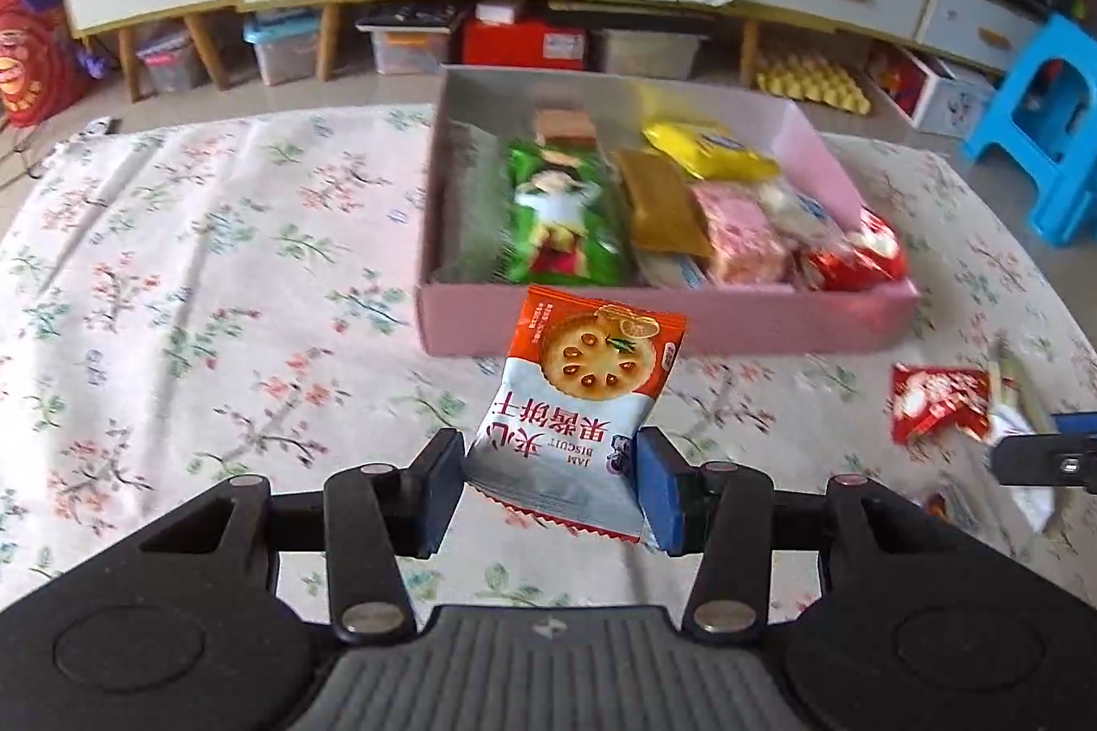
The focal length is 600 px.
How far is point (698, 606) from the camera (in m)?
0.062
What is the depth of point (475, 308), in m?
0.243
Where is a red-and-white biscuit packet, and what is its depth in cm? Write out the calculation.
Pixel: (581, 401)
Opposite edges: (549, 519), (596, 301)
Size in pixels = √((596 - 549)² + (519 - 301)²) = 223 px
Real size ≈ 5.9 cm
Depth = focal length × real size / size in pixels = 600 × 5.9 / 223 = 15.9 cm
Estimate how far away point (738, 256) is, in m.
0.270
